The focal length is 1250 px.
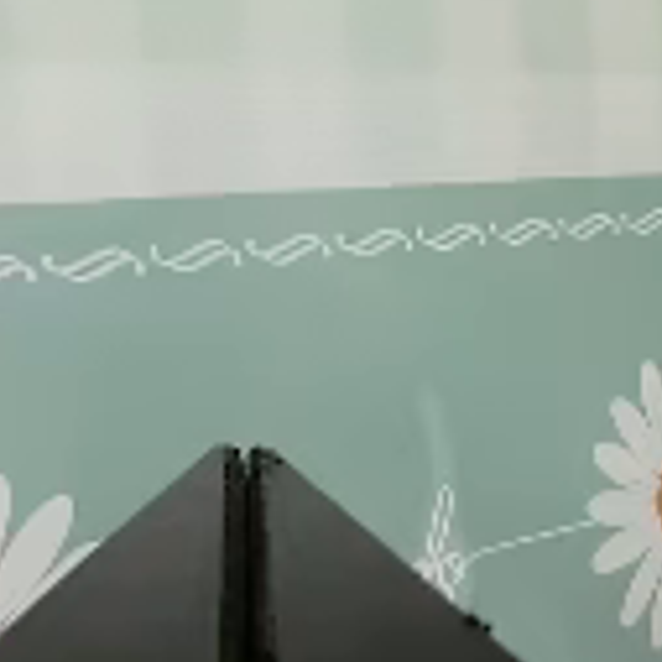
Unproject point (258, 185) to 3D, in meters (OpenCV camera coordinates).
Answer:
(-0.023, -0.045, 0.388)

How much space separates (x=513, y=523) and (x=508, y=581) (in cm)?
2.0

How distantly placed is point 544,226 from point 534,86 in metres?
0.051

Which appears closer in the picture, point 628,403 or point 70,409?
point 70,409

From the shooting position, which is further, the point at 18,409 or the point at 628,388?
the point at 628,388

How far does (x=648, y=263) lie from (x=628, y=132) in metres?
0.051

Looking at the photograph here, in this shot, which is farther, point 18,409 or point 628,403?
point 628,403

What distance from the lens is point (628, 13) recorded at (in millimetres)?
483

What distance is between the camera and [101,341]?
35.8cm

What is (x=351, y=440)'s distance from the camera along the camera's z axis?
410 mm

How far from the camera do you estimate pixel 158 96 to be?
0.366 m

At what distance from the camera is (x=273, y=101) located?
39.0cm

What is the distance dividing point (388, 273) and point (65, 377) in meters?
0.120

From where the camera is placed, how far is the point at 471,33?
43.6 centimetres

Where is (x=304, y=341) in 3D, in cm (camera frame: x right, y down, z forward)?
(-0.8, 0.3, 39.9)

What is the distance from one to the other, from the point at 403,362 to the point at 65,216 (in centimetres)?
12.9

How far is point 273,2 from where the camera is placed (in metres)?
0.388

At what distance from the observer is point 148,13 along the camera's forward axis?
1.193 feet

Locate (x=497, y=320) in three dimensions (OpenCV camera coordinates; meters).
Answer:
(0.059, -0.004, 0.446)

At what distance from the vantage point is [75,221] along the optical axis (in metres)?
0.353
